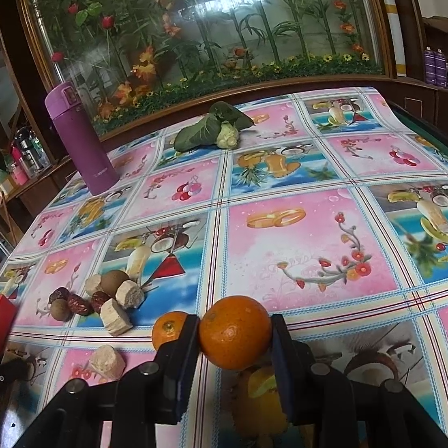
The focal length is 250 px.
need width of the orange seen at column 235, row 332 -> 3.1 centimeters
